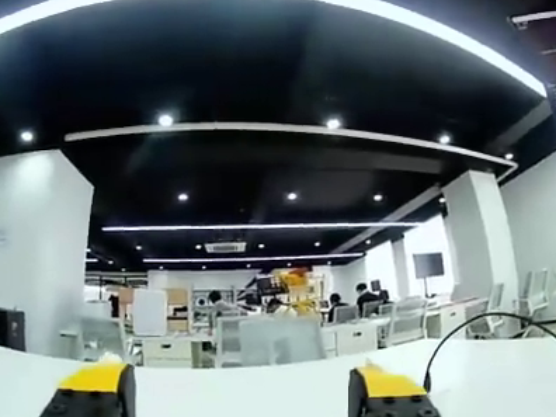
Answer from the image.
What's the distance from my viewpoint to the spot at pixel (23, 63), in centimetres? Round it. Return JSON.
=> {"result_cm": 172}
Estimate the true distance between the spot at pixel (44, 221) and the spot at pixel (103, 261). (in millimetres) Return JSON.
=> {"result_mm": 3356}
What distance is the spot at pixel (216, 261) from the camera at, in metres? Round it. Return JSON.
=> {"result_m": 5.49}
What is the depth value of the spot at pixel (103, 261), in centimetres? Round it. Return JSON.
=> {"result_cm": 504}
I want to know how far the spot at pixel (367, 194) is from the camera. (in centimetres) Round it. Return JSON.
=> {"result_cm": 514}
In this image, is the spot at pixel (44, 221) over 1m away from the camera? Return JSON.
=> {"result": true}
